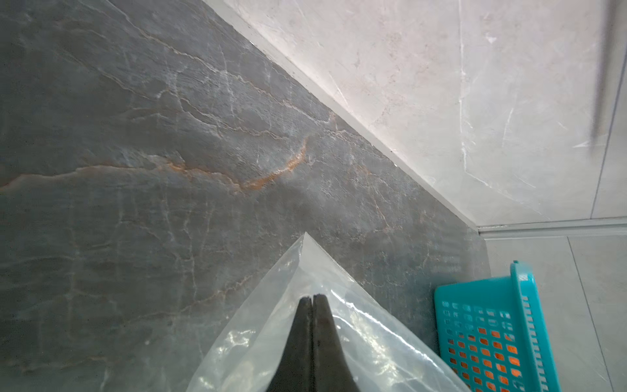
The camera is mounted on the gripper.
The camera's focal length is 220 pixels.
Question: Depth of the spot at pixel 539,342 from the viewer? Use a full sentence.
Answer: Relative to the camera, the spot at pixel 539,342 sits at a depth of 376 mm.

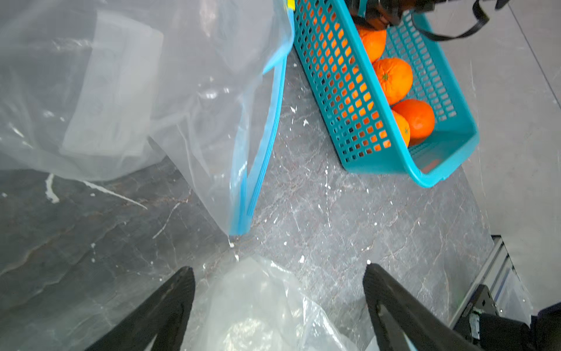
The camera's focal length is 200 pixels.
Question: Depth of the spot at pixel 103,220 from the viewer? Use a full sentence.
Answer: Relative to the camera, the spot at pixel 103,220 sits at a depth of 151 mm.

